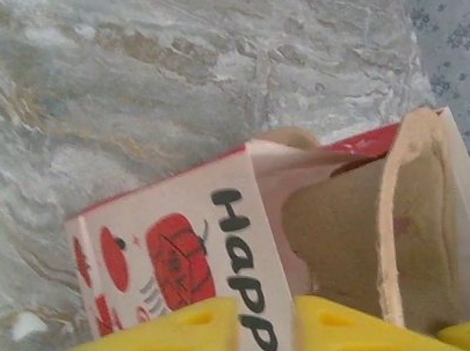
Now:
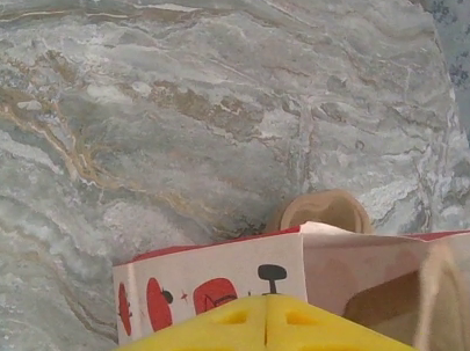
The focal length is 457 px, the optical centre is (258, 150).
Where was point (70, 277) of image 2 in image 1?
[18, 225]
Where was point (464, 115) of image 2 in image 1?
[427, 58]
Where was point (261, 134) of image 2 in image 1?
[216, 77]
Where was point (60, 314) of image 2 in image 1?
[10, 263]
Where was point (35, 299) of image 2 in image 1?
out of view
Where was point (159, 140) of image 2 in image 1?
[107, 84]
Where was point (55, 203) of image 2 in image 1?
out of view
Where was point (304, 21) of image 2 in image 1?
out of view
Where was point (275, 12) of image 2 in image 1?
out of view
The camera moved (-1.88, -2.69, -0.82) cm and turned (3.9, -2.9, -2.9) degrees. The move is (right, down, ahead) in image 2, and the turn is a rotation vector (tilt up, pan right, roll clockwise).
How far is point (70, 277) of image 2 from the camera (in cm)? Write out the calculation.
In image 1: (18, 225)
Lens distortion: small
Corrected for the turn = (18, 225) rotated by (-3.9, 2.9, 2.9) degrees = (40, 243)
Shift in y = 243 − 277 = -34 px
Pixels from centre = 243 − 150 = 93 px
Depth = (focal length × move down − pixels from centre × move ahead) / shift = (457 × (-2.69) − 93 × (-0.82)) / (-34) = (-1229.33 − (-76.26)) / (-34) = -1153.07 / (-34) = 33.9 cm
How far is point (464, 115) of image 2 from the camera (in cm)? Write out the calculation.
In image 1: (427, 58)
Lens distortion: small
Corrected for the turn = (427, 58) rotated by (-3.9, 2.9, 2.9) degrees = (456, 98)
Shift in y = 98 − 115 = -17 px
Pixels from centre = 98 − 150 = -52 px
Depth = (focal length × move down − pixels from centre × move ahead) / shift = (457 × (-2.69) − (-52) × (-0.82)) / (-17) = (-1229.33 − 42.64) / (-17) = -1271.97 / (-17) = 74.8 cm
